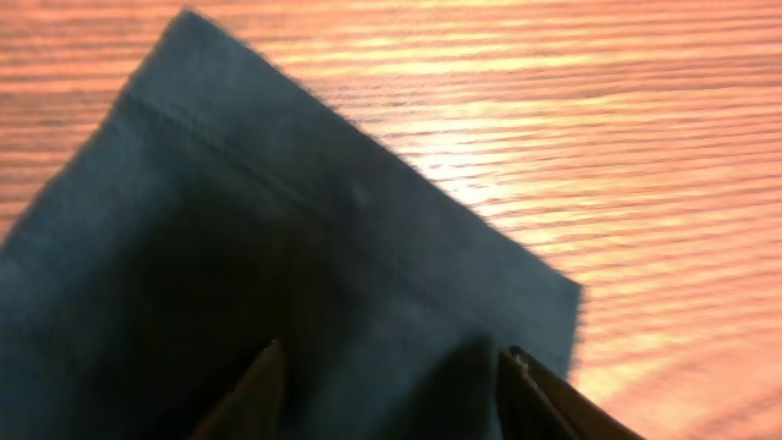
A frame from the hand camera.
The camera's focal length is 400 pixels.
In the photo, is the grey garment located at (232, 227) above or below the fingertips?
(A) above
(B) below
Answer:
A
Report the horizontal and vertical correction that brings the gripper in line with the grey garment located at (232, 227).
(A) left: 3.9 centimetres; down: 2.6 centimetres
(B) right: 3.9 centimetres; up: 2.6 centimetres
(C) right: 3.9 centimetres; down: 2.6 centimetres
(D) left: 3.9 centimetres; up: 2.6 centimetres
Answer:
D
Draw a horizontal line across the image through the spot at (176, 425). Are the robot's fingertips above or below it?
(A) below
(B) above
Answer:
B
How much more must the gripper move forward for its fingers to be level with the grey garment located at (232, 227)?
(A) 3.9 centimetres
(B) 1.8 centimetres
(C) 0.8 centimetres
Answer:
B
